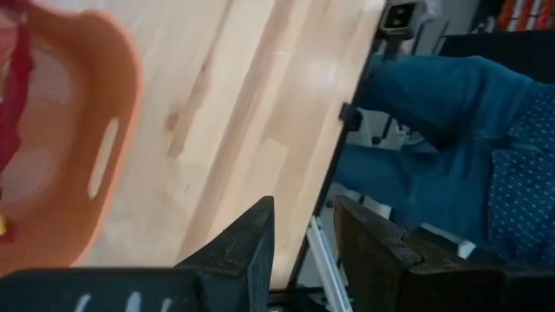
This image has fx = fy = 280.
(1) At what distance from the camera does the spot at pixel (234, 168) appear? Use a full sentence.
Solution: The picture puts the spot at pixel (234, 168) at a depth of 295mm.
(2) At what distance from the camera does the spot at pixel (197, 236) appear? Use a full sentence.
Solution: The picture puts the spot at pixel (197, 236) at a depth of 280mm.
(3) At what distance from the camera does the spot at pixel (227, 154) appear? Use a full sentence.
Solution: The picture puts the spot at pixel (227, 154) at a depth of 285mm.
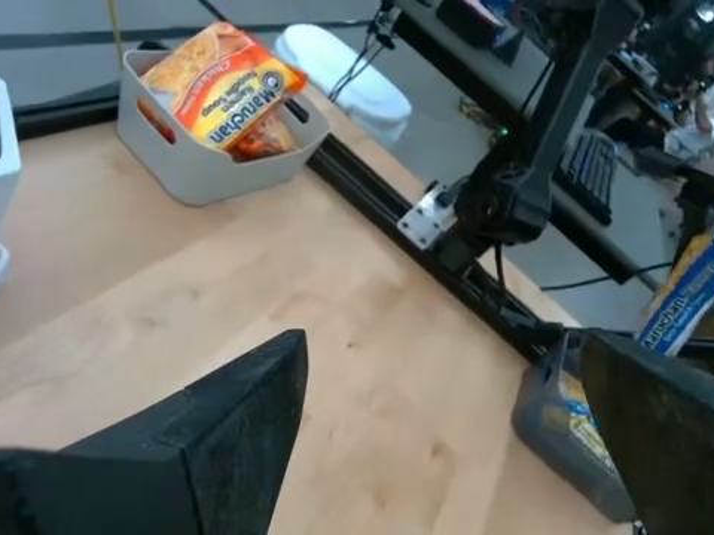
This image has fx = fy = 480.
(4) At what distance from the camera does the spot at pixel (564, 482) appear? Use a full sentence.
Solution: The picture puts the spot at pixel (564, 482) at a depth of 506mm.
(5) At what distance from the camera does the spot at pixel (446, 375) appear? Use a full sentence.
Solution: The picture puts the spot at pixel (446, 375) at a depth of 519mm.
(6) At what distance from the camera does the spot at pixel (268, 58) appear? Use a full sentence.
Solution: The picture puts the spot at pixel (268, 58) at a depth of 481mm.
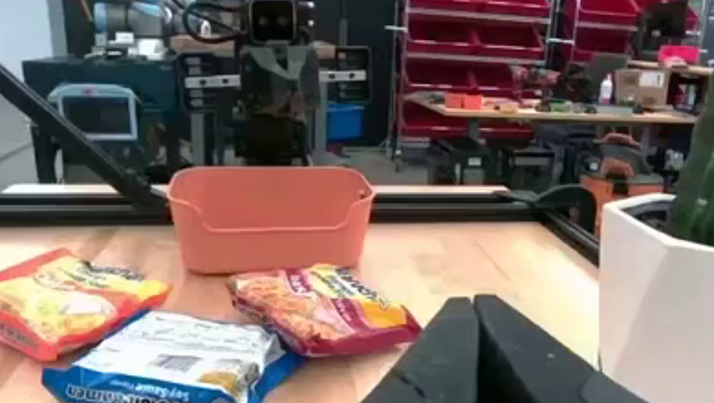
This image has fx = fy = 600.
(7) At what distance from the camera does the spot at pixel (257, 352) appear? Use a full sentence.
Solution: The picture puts the spot at pixel (257, 352) at a depth of 408mm.
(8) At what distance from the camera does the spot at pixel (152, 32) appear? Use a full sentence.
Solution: The picture puts the spot at pixel (152, 32) at a depth of 2749mm.
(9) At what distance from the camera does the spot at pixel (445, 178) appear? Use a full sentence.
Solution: The picture puts the spot at pixel (445, 178) at a depth of 3156mm.
